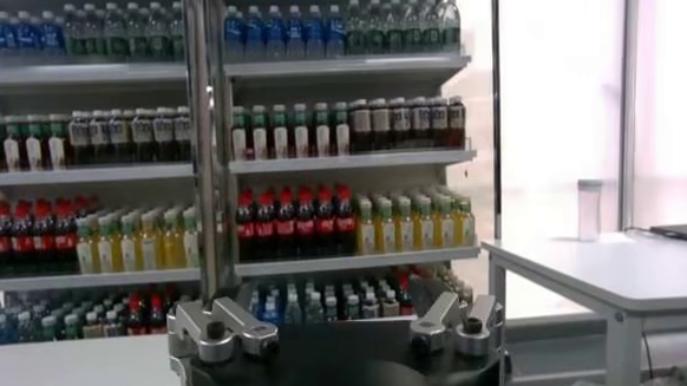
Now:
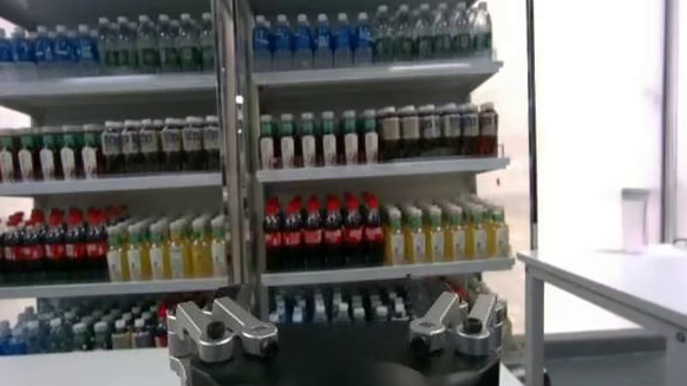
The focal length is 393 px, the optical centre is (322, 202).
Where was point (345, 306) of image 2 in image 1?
[317, 295]
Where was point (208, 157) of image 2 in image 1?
[180, 148]
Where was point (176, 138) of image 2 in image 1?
[147, 129]
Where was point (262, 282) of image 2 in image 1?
[236, 273]
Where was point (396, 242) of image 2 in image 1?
[366, 232]
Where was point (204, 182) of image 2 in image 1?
[176, 173]
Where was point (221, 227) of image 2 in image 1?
[193, 218]
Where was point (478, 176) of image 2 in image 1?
[447, 168]
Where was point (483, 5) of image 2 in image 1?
[452, 0]
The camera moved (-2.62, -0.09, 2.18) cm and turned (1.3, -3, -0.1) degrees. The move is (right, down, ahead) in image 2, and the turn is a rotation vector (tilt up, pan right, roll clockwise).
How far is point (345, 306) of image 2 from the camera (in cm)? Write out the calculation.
Match in image 1: (317, 295)
Lens distortion: small
Without the rotation = (317, 295) rotated by (-1.3, 3, 0.1) degrees = (337, 305)
Shift in x = 337 − 345 = -8 px, too small to triangulate
Depth ≈ 135.5 cm
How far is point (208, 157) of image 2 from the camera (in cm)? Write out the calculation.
Match in image 1: (180, 148)
Lens distortion: small
Without the rotation = (180, 148) rotated by (-1.3, 3, 0.1) degrees = (203, 158)
Shift in x = 203 − 208 = -5 px, too small to triangulate
Depth ≈ 137.0 cm
